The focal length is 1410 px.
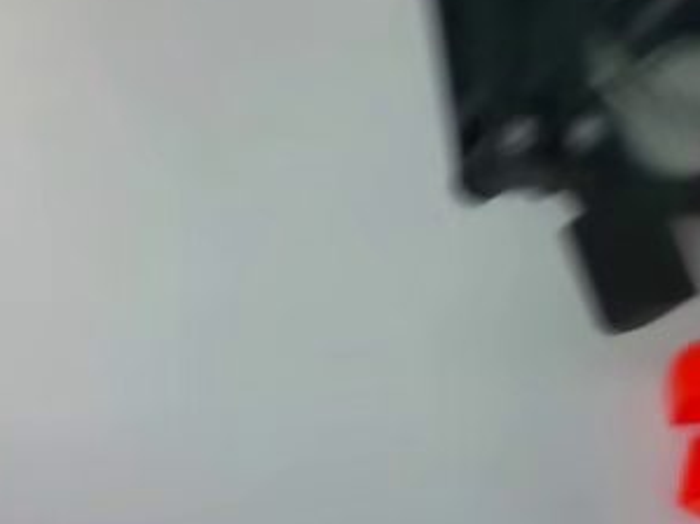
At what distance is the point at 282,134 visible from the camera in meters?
0.344

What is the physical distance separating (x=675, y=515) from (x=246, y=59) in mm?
152

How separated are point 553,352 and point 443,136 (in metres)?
0.061

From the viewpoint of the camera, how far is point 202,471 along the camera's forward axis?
0.309 m

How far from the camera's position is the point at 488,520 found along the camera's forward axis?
0.983 ft

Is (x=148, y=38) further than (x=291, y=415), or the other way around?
(x=148, y=38)

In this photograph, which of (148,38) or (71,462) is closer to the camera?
(71,462)

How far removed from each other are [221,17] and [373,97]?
4.5cm

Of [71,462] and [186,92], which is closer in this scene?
[71,462]

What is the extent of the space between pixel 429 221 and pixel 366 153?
2.4 centimetres

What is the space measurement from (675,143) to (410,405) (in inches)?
3.16

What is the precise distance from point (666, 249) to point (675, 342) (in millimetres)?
64

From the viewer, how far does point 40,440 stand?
12.38 inches

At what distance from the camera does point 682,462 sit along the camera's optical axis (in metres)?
0.302

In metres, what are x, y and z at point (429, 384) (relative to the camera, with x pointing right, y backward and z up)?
(0.018, -0.314, -0.027)

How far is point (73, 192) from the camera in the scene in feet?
1.119

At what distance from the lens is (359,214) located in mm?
334

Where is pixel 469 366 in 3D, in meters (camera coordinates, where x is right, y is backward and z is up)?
(0.027, -0.315, -0.023)

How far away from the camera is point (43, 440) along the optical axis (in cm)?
31.4

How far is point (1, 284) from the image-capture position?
0.332 metres

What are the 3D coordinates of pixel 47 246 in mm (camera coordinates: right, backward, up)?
(-70, -335, 3)
